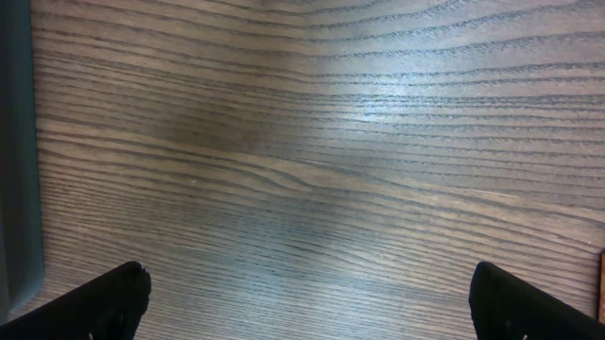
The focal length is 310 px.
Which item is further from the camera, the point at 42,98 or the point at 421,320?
the point at 421,320

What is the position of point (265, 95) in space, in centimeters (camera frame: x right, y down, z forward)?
(-2.2, -4.3, 17.8)

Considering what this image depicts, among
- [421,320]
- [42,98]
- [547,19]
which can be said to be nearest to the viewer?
[547,19]

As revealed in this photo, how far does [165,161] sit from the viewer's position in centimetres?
19.0

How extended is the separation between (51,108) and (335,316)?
22.6 cm

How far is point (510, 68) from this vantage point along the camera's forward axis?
6.61 inches

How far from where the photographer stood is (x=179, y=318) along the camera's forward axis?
220mm

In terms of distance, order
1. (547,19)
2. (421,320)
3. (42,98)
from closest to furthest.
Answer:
(547,19), (42,98), (421,320)

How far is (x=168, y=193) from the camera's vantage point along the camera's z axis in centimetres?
19.6

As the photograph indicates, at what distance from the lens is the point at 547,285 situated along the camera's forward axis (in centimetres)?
20.0

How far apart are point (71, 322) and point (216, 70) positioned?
0.140 m

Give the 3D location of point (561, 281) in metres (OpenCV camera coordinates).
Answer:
(0.169, 0.073, 0.199)

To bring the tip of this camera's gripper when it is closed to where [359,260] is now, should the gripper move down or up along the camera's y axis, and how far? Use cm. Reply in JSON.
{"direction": "down", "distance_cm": 2.5}

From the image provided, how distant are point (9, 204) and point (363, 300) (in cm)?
22.6

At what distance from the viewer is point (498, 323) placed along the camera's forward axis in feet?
0.248

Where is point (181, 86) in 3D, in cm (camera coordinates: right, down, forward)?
(-7.2, -4.9, 17.8)

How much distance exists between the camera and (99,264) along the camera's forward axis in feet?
0.694

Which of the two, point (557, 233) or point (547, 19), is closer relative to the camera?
point (547, 19)

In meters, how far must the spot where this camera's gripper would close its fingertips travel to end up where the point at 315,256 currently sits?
0.110

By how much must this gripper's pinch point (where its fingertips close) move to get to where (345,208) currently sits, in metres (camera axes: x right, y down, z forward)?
(0.027, -0.010, 0.097)

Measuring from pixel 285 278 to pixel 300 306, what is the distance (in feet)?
0.081

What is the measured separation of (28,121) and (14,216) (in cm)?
5.8

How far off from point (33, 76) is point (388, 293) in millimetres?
260

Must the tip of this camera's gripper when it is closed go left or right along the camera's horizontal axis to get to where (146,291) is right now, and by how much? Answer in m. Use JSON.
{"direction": "left", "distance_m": 0.050}

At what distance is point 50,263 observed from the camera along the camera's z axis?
0.700ft

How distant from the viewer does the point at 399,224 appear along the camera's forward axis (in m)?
0.194
